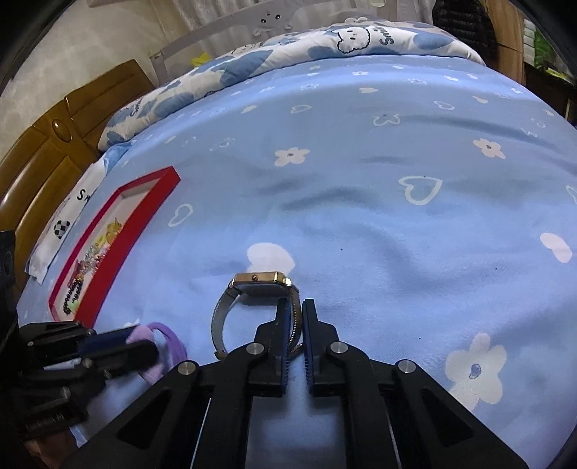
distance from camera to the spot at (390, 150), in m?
0.198 m
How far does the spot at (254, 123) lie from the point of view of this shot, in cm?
33.4 cm
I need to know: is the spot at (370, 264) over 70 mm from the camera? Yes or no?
Yes
